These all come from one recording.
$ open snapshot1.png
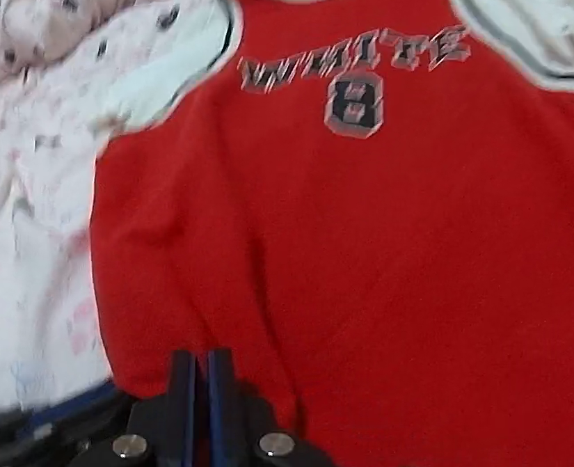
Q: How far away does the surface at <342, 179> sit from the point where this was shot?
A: From where the picture was taken, the surface at <342, 179> is about 19.5 cm away.
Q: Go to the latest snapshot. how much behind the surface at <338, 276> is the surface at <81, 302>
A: The difference in camera distance, the surface at <81, 302> minus the surface at <338, 276>, is 2.9 cm.
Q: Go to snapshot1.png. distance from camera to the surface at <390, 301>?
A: The camera sees the surface at <390, 301> at a depth of 14.8 cm.
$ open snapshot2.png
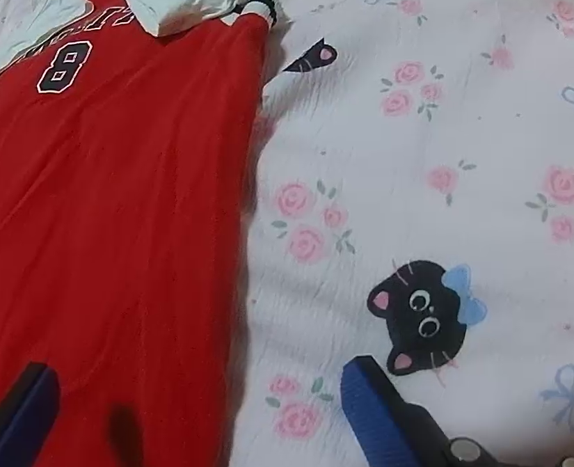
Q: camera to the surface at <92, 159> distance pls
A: The surface at <92, 159> appears at a camera distance of 18.6 cm.
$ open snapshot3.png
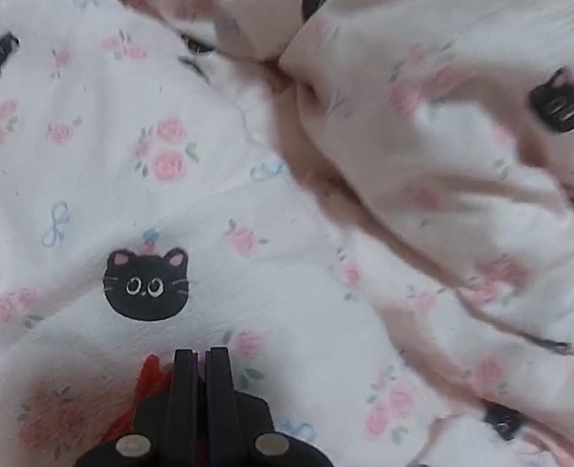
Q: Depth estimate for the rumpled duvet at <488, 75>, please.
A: Looking through the camera, the rumpled duvet at <488, 75> is about 12.0 cm away.
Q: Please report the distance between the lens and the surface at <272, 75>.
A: The surface at <272, 75> is at a depth of 23.5 cm.
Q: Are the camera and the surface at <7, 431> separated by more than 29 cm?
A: No
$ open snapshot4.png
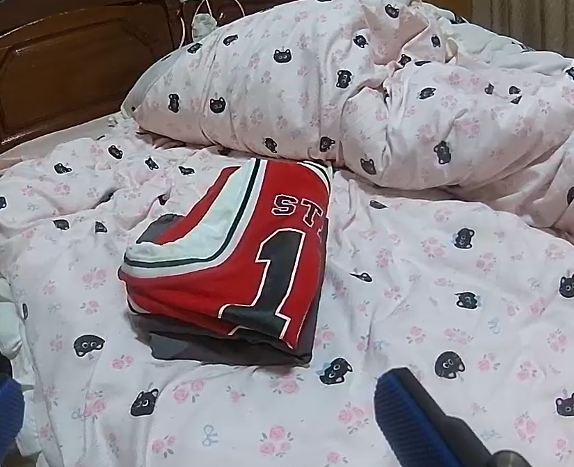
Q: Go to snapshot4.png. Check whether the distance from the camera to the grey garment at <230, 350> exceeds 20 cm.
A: Yes
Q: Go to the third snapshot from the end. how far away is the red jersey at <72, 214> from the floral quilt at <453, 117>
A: In the real scene, the floral quilt at <453, 117> and the red jersey at <72, 214> are separated by 16.0 cm, point to point.
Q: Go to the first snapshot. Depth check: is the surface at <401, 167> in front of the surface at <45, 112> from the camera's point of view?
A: Yes
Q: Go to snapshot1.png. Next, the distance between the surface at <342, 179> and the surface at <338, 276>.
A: The real-world distance between the surface at <342, 179> and the surface at <338, 276> is approximately 5.2 cm.
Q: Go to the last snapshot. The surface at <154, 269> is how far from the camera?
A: The surface at <154, 269> is at a depth of 38.2 cm.
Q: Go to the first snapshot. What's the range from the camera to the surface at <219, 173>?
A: The range from the camera to the surface at <219, 173> is 20.7 cm.
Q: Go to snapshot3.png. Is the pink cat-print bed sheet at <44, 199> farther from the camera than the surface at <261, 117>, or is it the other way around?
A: Between the pink cat-print bed sheet at <44, 199> and the surface at <261, 117>, the greater distance from the camera belongs to the surface at <261, 117>.
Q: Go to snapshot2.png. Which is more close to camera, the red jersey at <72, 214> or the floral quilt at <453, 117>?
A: Measured from the camera, the closer of the red jersey at <72, 214> and the floral quilt at <453, 117> is the floral quilt.
